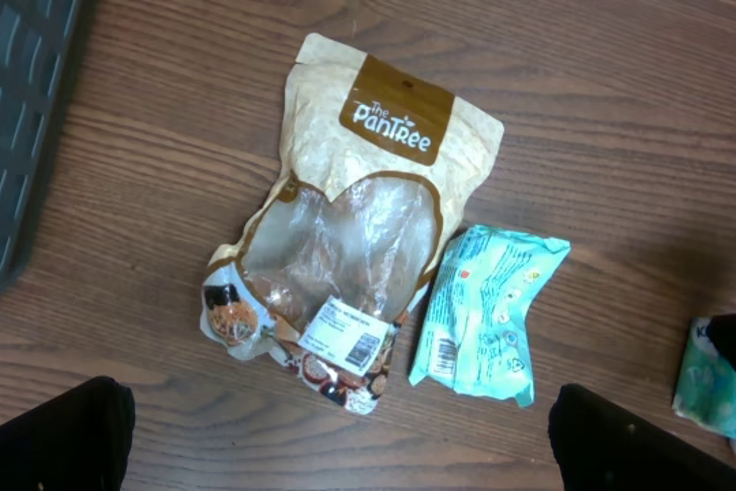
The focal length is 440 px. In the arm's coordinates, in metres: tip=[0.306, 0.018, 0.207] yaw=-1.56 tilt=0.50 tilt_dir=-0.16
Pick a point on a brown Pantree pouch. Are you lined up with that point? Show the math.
Brown Pantree pouch: at (314, 287)
Spot straight below the gripper: (308, 311)
Gap right in the image ≈ 0.003 m
Gap up in the image ≈ 0.016 m
Image right, in the arm's axes = (cos(yaw), sin(yaw)) = (cos(-1.56), sin(-1.56)) = (0.011, -1.000)
Image up, in the arm's axes = (-sin(yaw), cos(yaw)) = (1.000, 0.011)
Move = gap right × image right + gap up × image up = 0.003 × (0.011, -1.000) + 0.016 × (1.000, 0.011) = (0.016, -0.003) m
New position = tip + move = (0.306, 0.018) + (0.016, -0.003) = (0.322, 0.015) m
Distance to move = √(0.016² + (-0.003)²) = 0.016 m
Lined up (within 0.02 m)? 0.016 < 0.02, so yes
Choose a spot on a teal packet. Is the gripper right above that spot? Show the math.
Teal packet: at (502, 263)
Spot straight below the gripper: (308, 311)
Gap right in the image ≈ 0.124 m
Gap up in the image ≈ 0.032 m
Image right, in the arm's axes = (cos(yaw), sin(yaw)) = (cos(-1.56), sin(-1.56)) = (0.011, -1.000)
Image up, in the arm's axes = (-sin(yaw), cos(yaw)) = (1.000, 0.011)
Move = gap right × image right + gap up × image up = 0.124 × (0.011, -1.000) + 0.032 × (1.000, 0.011) = (0.033, -0.124) m
New position = tip + move = (0.306, 0.018) + (0.033, -0.124) = (0.339, -0.106) m
Distance to move = √(0.033² + (-0.124)²) = 0.128 m
Lined up (within 0.02 m)? 0.128 ≥ 0.02, so no
